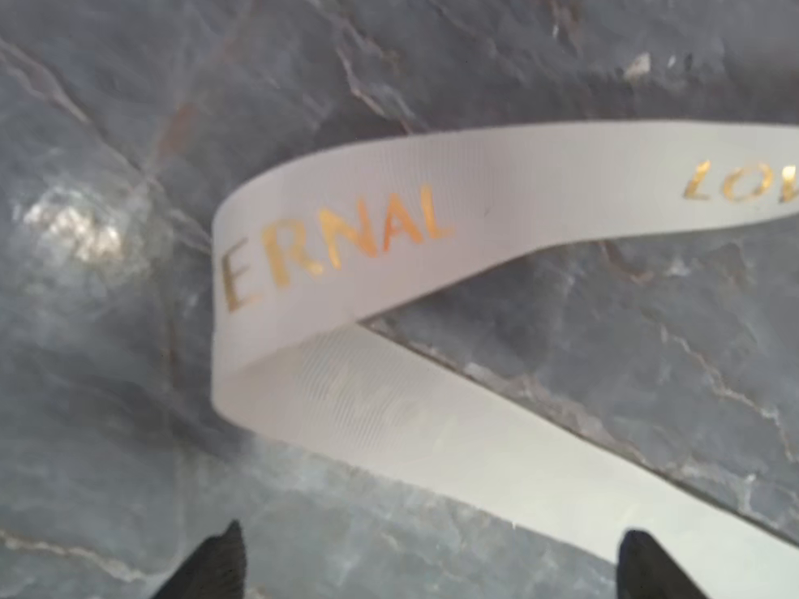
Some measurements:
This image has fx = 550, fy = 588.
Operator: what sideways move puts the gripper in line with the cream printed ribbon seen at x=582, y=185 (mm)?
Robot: I'd say 35 mm right.
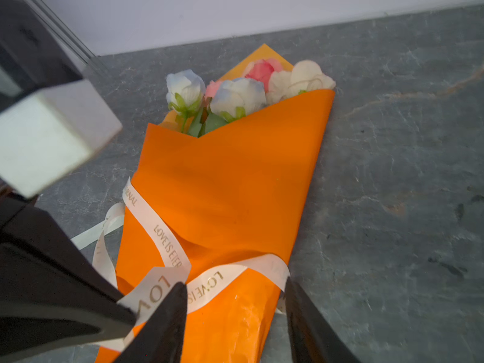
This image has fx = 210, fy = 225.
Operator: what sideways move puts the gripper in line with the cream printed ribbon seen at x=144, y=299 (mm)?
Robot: I'd say 55 mm left.
